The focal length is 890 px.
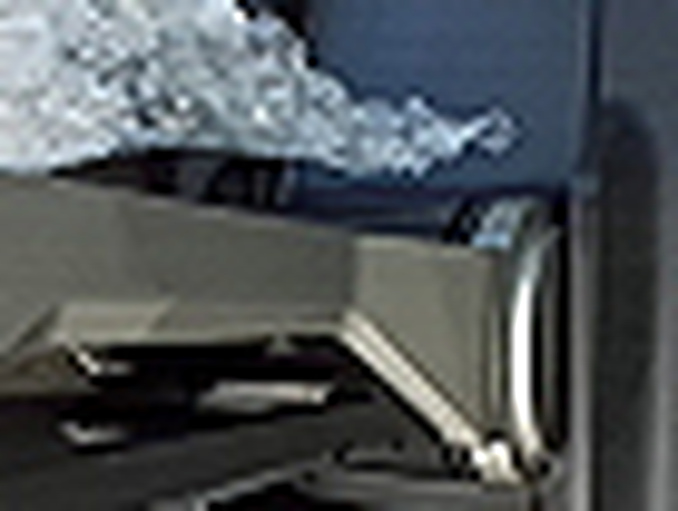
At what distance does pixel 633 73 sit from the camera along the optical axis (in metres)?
0.384

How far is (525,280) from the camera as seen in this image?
0.336m

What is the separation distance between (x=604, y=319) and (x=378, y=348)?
139 millimetres

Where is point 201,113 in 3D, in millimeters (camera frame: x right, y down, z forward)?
(-46, -49, 318)

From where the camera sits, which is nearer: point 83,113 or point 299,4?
point 83,113

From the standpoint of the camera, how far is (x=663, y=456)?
0.367 metres

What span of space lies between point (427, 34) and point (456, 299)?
188 millimetres

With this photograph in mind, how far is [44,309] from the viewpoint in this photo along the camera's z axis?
17.0cm

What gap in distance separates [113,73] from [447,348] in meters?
0.141

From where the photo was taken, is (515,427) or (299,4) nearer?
(515,427)

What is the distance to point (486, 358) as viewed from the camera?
0.328 metres

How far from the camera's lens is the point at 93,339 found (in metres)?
0.182

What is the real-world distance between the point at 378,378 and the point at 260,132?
0.339 ft

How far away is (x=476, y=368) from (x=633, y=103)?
0.483 ft

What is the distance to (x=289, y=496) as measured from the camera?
0.471 meters

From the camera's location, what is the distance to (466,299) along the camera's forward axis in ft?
1.042

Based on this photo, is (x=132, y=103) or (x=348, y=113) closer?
(x=132, y=103)

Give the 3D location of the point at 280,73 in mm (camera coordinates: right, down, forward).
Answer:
(-21, -68, 346)

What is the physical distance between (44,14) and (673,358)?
27.1cm

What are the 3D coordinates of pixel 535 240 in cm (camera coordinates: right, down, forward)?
(7.7, -0.6, 34.3)

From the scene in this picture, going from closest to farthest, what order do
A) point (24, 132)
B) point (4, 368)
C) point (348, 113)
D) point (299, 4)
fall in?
1. point (4, 368)
2. point (24, 132)
3. point (348, 113)
4. point (299, 4)

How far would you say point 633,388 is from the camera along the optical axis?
37.3 cm

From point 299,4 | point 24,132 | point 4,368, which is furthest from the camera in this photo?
point 299,4
